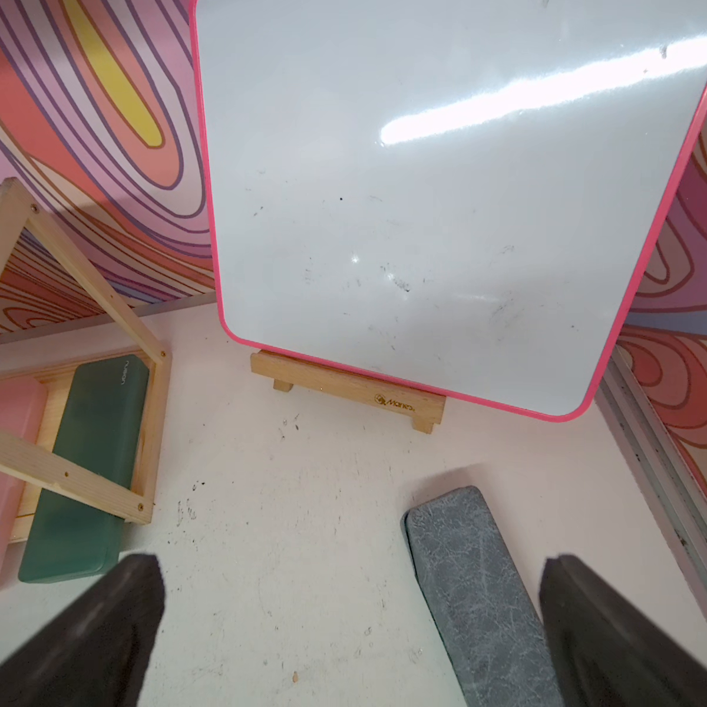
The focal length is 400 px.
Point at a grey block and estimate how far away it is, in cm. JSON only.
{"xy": [480, 605], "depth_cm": 29.1}
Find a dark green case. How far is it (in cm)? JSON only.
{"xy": [76, 534], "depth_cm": 33.3}
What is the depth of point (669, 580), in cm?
31.3
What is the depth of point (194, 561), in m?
0.359
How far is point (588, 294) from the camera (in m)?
0.283
